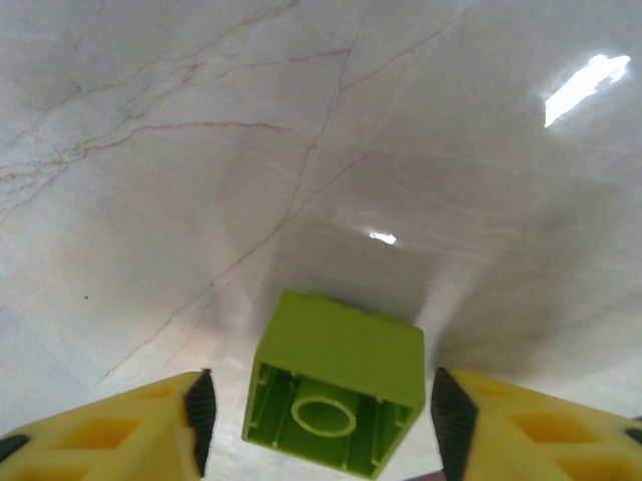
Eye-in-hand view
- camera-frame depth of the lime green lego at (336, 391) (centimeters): 7.6
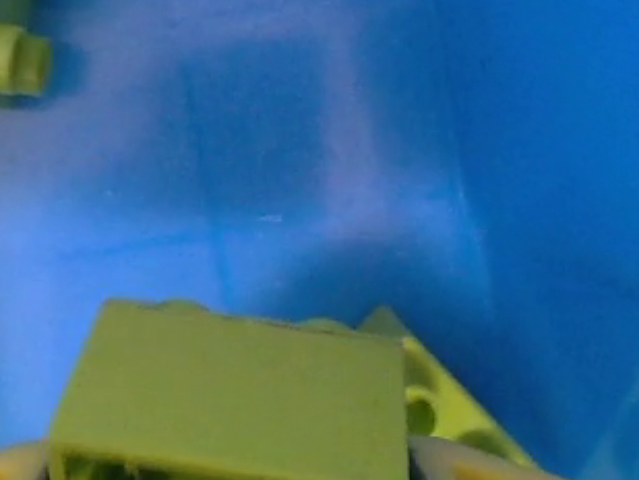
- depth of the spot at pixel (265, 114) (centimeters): 13.1
